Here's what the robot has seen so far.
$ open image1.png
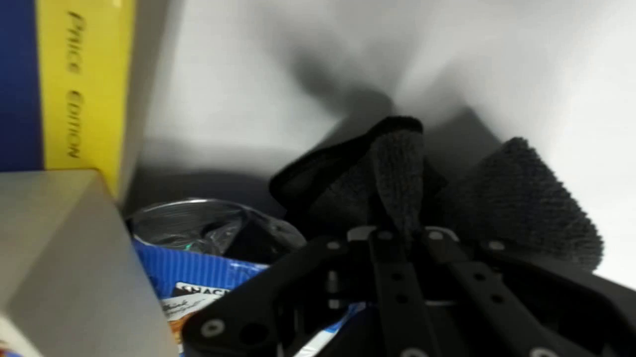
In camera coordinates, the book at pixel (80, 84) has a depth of 11 cm.
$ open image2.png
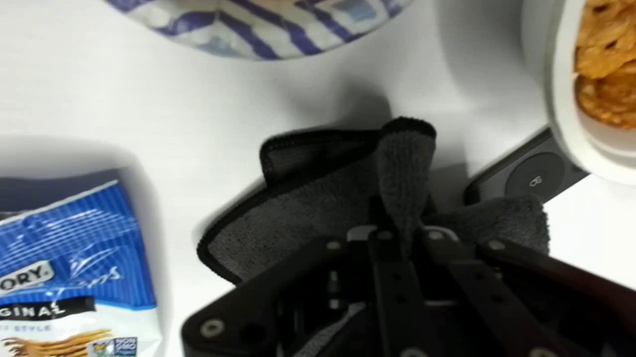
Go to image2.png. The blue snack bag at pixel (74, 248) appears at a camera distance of 17 cm.
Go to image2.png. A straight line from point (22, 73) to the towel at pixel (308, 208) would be 13 cm long.
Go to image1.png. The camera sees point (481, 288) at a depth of 9 cm.
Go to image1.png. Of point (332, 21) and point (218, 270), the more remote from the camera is point (218, 270).
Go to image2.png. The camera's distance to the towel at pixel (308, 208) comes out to 18 cm.
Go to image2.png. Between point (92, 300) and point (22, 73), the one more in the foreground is point (22, 73).
